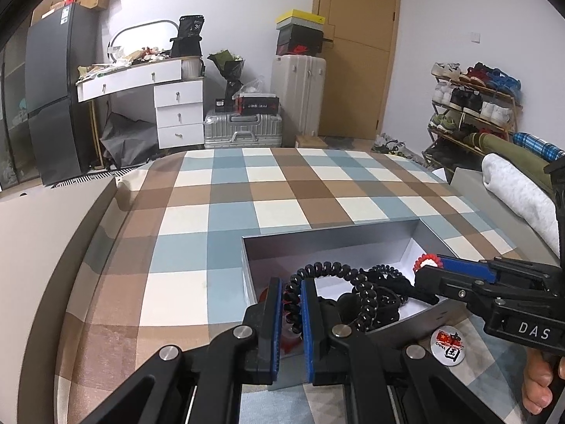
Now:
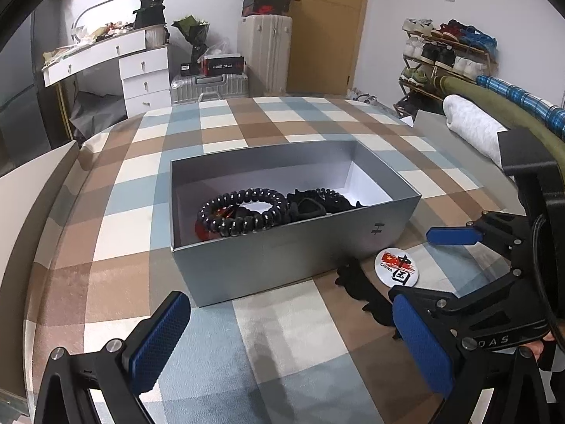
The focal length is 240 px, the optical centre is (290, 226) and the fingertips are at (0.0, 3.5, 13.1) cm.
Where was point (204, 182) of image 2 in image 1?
[273, 258]
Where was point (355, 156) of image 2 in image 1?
[415, 234]
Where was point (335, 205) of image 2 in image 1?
[396, 284]
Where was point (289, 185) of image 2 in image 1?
[351, 262]
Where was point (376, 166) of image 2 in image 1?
[437, 246]
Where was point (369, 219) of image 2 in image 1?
[437, 311]
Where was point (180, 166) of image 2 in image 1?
[253, 243]
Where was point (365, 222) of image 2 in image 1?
[434, 314]
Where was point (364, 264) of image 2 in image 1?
[422, 343]
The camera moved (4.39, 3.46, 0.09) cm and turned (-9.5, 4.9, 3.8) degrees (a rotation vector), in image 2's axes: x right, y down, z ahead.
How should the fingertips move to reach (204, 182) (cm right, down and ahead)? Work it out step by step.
Match in image 1: (273, 258)
Lens distortion: too large to triangulate
Estimated depth ≈ 19.5 cm
Right of the camera ≈ -7.5 cm
Down from the camera ≈ -3.9 cm
From the fingertips = (right, down, depth) - fingertips = (-7.5, -3.9, 19.5) - (0.0, 3.5, 13.1) = (-7.5, -7.4, 6.4) cm
Would closing now pinch that exact spot? no
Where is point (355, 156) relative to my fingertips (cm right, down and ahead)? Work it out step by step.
Match in image 1: (415, 234)
Lens distortion: too large to triangulate
Estimated depth ≈ 23.8 cm
Right of the camera ≈ 6.8 cm
Down from the camera ≈ -7.3 cm
From the fingertips = (right, down, depth) - fingertips = (6.8, -7.3, 23.8) - (0.0, 3.5, 13.1) = (6.8, -10.8, 10.7) cm
Would closing now pinch that exact spot? no
